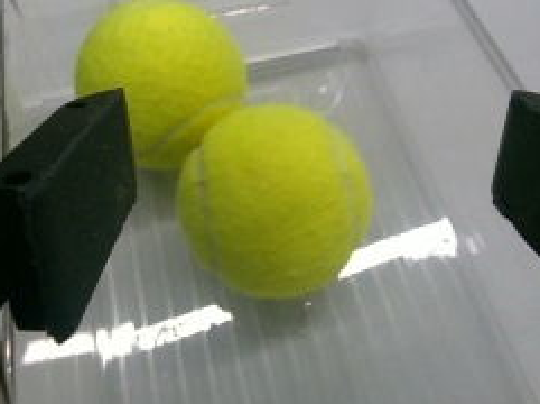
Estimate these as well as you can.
Please work out how wide the tennis ball at pixel 272,198 is.
[A] 2.3 in
[B] 1.2 in
A
The tray or the tennis ball at pixel 272,198, farther from camera?
[A] the tray
[B] the tennis ball
A
